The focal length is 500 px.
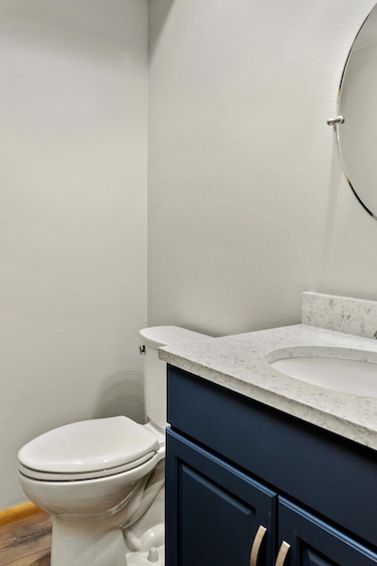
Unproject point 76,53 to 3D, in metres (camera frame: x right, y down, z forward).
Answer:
(-0.49, -1.02, 2.13)

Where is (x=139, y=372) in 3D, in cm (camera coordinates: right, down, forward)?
(-24, 43, 248)

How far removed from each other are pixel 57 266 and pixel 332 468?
156 centimetres

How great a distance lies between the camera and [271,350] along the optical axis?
4.24 feet

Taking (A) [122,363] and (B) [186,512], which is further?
(A) [122,363]

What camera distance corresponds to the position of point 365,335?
1.48m

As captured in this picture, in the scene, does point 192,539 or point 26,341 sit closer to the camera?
point 192,539

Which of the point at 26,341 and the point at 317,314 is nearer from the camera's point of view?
the point at 317,314

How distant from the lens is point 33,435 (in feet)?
7.15

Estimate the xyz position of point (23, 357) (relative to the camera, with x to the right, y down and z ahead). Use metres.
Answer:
(-0.70, 0.31, 2.12)

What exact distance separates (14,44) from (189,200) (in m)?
0.97

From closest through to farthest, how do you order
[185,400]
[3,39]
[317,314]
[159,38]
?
[185,400]
[317,314]
[3,39]
[159,38]

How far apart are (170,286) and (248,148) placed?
2.47 ft

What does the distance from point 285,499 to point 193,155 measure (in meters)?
1.47

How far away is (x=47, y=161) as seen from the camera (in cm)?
210

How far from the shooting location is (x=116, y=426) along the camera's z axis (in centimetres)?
190

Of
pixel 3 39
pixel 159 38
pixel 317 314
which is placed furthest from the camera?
pixel 159 38

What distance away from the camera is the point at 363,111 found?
4.81 ft

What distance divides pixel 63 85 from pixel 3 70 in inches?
10.6

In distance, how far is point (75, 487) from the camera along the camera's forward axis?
1558 mm

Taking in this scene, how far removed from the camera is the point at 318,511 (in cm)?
94

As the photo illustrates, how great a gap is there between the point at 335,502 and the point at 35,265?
1.57 meters

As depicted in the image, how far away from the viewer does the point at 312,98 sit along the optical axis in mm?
1623
